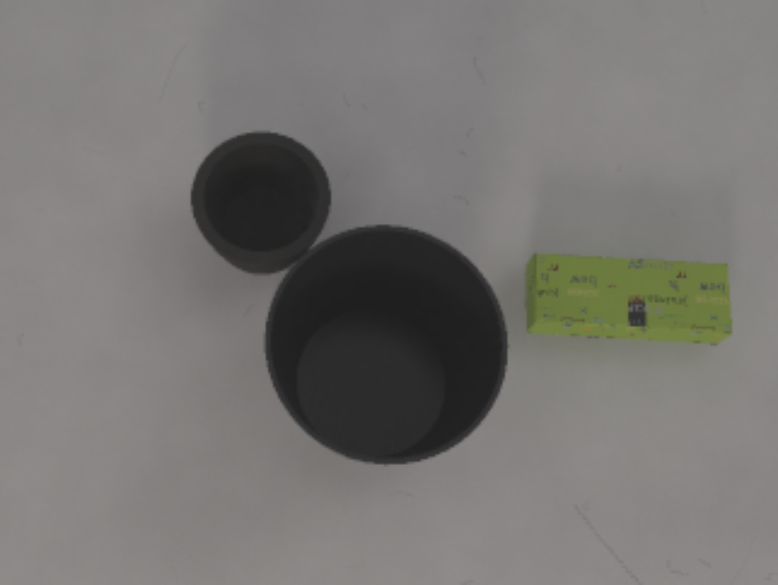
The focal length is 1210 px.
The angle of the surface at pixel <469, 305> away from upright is 7°.
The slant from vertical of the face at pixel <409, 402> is 90°.
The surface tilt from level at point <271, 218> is 0°.
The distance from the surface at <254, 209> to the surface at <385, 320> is 7 cm.
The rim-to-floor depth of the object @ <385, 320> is 7 cm.
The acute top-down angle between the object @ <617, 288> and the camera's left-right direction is 2°.
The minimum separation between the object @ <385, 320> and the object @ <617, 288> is 3 cm.
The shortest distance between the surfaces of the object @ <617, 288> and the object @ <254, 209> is 8 cm.
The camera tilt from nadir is 16°.
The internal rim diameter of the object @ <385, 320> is 8 cm.
